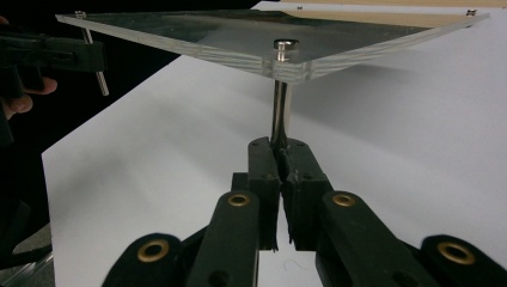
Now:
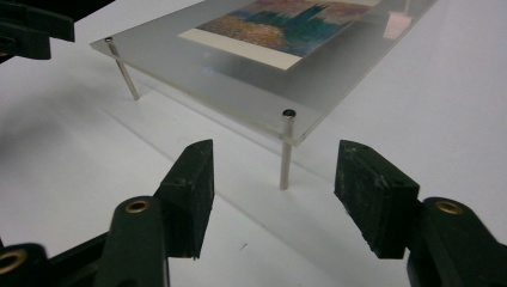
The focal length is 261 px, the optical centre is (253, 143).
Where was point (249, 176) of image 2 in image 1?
out of view
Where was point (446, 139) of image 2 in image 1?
out of view
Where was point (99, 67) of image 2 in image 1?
[180, 126]
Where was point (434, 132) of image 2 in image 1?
out of view
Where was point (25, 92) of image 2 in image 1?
[108, 153]
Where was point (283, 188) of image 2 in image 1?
out of view
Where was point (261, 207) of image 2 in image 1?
out of view
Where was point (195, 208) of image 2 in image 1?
on the gripper
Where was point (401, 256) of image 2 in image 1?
on the gripper
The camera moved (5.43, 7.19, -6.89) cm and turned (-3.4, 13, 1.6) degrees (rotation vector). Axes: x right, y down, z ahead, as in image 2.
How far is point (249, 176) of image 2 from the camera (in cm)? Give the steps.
Match in image 1: out of view, so can't triangulate
Depth by eye ≈ 20.7 cm
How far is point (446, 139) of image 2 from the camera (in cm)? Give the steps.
Match in image 1: out of view, so can't triangulate
Depth by eye ≈ 19.2 cm
